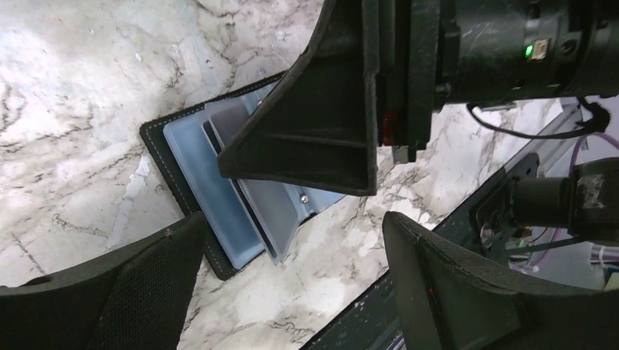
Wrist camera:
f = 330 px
Hey, which is nearer the camera, the spot at pixel (219, 13) or the spot at pixel (47, 228)?

the spot at pixel (47, 228)

Can you estimate how far the spot at pixel (293, 201) is from the spot at pixel (157, 235)? (in cm) A rough figure will do.

about 13cm

Please tell me whether the spot at pixel (305, 183) or the spot at pixel (316, 30) is farther from the camera.

the spot at pixel (305, 183)

What's the camera's distance to the spot at pixel (293, 201)? (in cm) A rough figure will do.

about 23cm

From where this photo was taken, how far away is the spot at pixel (157, 235)? (in cm) A rough figure will do.

about 11cm

Find the distance between the spot at pixel (172, 141) and the camera. (in cm) A rough figure will do.

about 19cm

